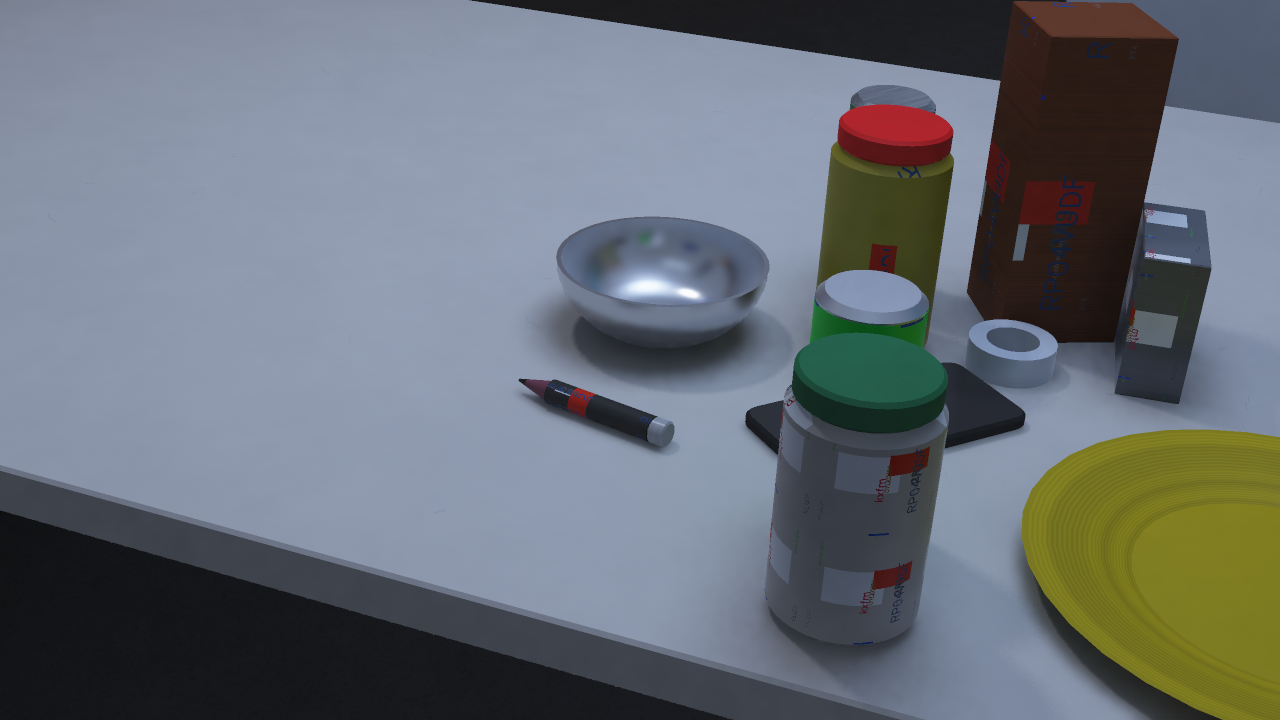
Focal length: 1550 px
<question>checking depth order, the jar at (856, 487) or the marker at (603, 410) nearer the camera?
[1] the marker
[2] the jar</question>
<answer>2</answer>
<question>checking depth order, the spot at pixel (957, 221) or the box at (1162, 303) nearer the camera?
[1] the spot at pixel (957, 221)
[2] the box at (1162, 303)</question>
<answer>2</answer>
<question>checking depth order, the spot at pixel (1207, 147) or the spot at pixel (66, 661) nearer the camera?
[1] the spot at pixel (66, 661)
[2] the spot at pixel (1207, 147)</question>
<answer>2</answer>
